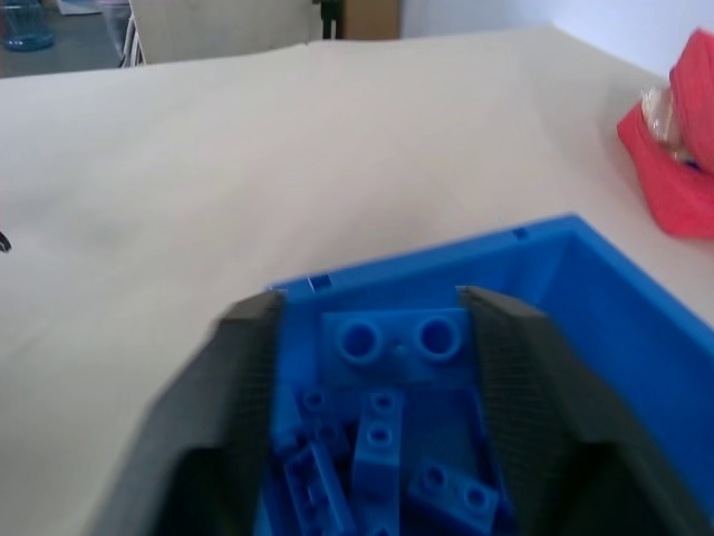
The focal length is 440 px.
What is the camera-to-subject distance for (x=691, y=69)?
33.4cm

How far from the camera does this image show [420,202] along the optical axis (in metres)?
0.325

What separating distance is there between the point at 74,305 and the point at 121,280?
0.027 meters

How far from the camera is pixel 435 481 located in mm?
158

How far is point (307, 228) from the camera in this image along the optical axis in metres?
0.297

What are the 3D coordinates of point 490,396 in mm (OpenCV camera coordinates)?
(26, 24, 83)

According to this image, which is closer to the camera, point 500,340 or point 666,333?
point 500,340

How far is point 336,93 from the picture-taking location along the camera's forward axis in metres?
0.475

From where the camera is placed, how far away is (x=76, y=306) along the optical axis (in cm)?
23.7

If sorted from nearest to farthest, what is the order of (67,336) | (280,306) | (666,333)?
(280,306)
(666,333)
(67,336)

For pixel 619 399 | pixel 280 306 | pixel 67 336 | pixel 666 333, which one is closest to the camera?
pixel 619 399

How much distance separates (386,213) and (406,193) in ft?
0.103

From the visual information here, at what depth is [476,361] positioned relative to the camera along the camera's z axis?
0.090 metres

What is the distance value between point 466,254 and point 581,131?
33.1 centimetres

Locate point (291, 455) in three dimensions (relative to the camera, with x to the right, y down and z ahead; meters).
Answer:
(-0.022, 0.067, 0.158)

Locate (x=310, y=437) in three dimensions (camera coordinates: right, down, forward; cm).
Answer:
(-1.5, 6.2, 16.2)

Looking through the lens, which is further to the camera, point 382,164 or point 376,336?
point 382,164

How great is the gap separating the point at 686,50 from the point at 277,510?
0.446m

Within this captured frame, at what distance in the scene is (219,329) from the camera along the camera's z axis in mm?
80

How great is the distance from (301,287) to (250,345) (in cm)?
7.6

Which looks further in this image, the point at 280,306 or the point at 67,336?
the point at 67,336

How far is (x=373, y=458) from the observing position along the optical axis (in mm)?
150

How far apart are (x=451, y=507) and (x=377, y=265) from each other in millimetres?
88
